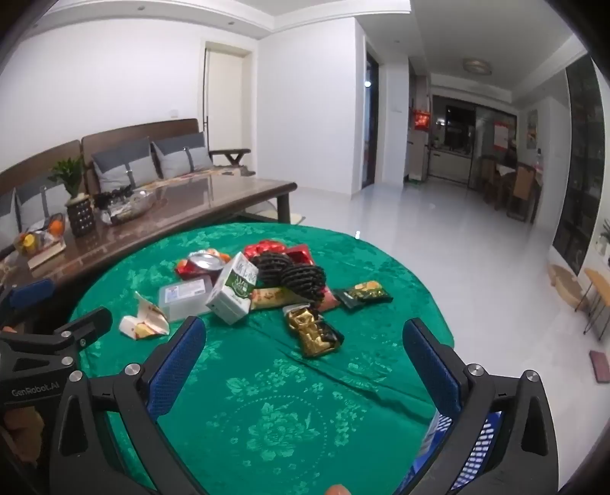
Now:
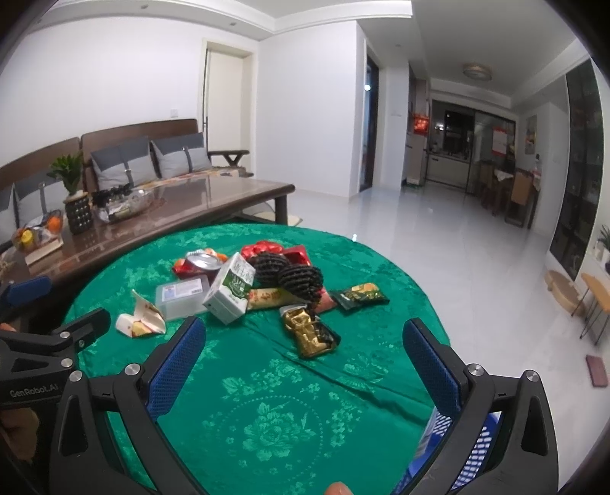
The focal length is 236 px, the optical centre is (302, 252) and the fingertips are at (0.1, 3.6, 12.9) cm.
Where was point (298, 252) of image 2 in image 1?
[301, 251]
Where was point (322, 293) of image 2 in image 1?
[325, 292]
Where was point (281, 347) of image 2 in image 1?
[285, 346]
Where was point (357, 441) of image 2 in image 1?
[361, 440]
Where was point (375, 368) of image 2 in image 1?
[378, 367]
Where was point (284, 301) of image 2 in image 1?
[287, 300]
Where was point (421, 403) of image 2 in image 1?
[424, 402]
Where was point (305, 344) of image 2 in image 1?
[309, 343]
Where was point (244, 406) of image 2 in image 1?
[247, 406]
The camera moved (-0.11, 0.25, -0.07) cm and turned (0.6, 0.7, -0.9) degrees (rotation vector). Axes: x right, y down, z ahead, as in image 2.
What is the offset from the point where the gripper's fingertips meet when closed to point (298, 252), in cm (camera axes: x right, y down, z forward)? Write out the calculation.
Same point in image 1: (301, 251)
Lens distortion: small
With the camera's turn undone = (301, 251) rotated by (-0.6, -0.7, 0.9) degrees = (298, 253)
Parallax in y = 253 - 252 = 1 px, too small to triangulate
Depth by eye ~ 38.2 cm
Right of the camera = (x - centre x) * depth / focal length = (298 - 302) * 38.2 / 236 = -0.6 cm
Down from the camera = (y - centre y) * depth / focal length = (252 - 252) * 38.2 / 236 = 0.0 cm
Offset = (right, down, depth) - fingertips = (-0.6, 0.0, 38.2) - (0.1, 3.6, 12.9) = (-0.7, -3.6, 25.3) cm
Would closing now pinch that exact spot? no
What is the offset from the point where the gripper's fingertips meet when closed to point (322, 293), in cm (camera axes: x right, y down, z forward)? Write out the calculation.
Same point in image 1: (325, 292)
Lens distortion: small
With the camera's turn undone = (325, 292) rotated by (-0.6, -0.7, 0.9) degrees = (321, 295)
Parallax in y = 295 - 293 = 2 px, too small to triangulate
Depth by eye ~ 34.3 cm
Right of the camera = (x - centre x) * depth / focal length = (322 - 302) * 34.3 / 236 = 2.9 cm
Down from the camera = (y - centre y) * depth / focal length = (293 - 252) * 34.3 / 236 = 6.0 cm
Offset = (right, down, depth) - fingertips = (2.9, 6.0, 34.3) - (0.1, 3.6, 12.9) = (2.8, 2.4, 21.4) cm
Would closing now pinch that exact spot? no
